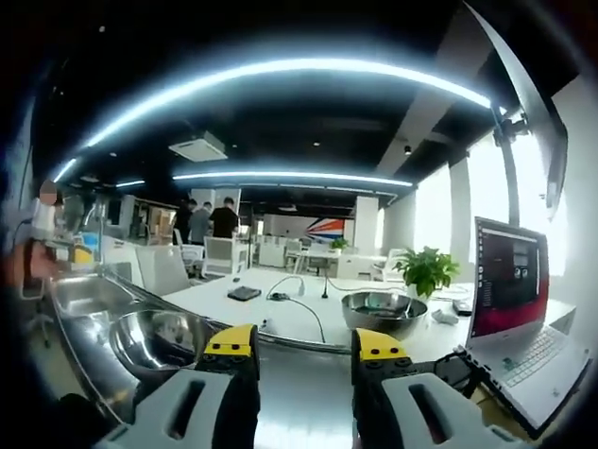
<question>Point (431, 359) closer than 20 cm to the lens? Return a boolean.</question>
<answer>False</answer>
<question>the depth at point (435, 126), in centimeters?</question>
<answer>Roughly 232.7 cm</answer>
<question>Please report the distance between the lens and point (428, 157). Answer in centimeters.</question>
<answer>Roughly 335.5 cm</answer>
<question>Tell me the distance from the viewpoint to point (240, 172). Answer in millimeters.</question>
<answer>Roughly 4651 mm</answer>
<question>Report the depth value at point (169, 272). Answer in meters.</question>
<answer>Roughly 1.165 m</answer>
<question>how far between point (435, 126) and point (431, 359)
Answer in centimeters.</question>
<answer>Roughly 328.8 cm</answer>
